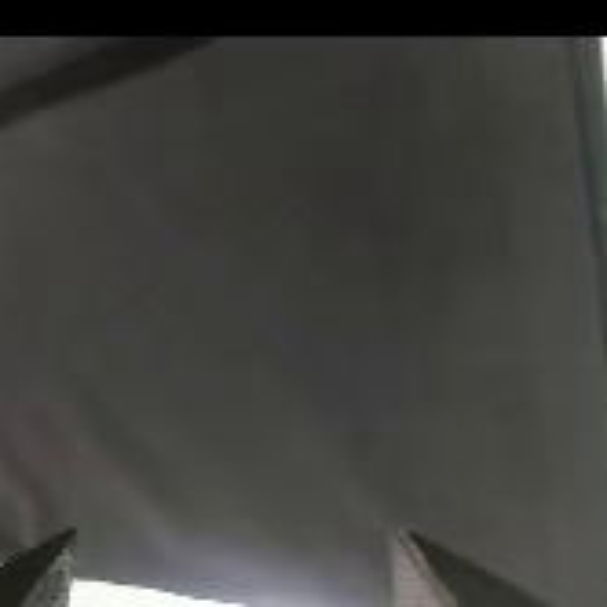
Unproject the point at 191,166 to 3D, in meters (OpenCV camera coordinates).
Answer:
(-0.037, -0.045, 0.278)

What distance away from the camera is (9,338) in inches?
14.00

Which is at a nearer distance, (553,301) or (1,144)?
(553,301)

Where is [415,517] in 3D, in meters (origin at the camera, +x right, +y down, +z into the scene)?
(0.035, 0.067, 0.262)

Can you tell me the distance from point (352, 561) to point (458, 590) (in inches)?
5.06

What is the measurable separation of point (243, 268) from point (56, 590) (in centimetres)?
13.5

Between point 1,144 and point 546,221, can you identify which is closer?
point 546,221

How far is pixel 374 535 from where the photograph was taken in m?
0.272

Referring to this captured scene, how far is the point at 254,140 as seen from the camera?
0.860 ft

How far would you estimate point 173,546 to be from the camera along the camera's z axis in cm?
32.8

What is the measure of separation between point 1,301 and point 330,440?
166 millimetres

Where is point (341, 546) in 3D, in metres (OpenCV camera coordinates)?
(0.013, 0.083, 0.281)

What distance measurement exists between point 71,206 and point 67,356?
0.207 ft

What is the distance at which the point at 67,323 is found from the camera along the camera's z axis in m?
0.331

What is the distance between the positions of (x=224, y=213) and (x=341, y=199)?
0.044 meters

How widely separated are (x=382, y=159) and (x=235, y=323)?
77 mm

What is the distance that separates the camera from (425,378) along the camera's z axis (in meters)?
0.249

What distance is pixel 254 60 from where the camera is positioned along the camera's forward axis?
0.838 ft

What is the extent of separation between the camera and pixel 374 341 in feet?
0.838

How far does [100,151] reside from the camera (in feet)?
0.980
